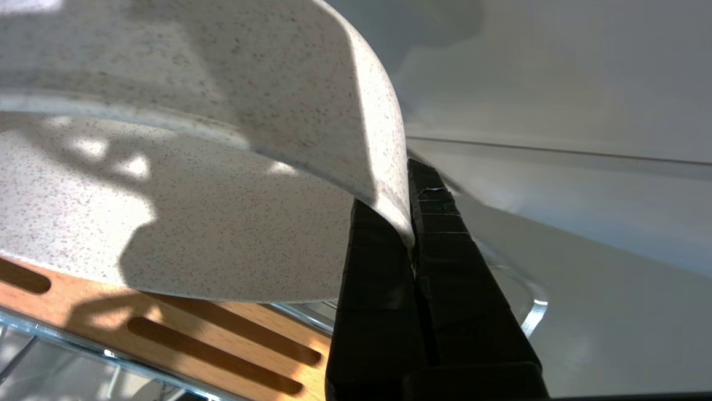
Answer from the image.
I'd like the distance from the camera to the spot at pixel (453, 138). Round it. 0.45 m
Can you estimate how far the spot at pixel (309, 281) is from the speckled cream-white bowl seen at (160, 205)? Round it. 0.07 m
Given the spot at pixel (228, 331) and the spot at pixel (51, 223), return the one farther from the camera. the spot at pixel (228, 331)
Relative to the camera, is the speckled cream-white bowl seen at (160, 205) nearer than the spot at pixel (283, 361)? yes
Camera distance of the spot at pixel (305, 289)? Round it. 0.17 m
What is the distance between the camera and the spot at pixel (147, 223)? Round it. 0.17 m
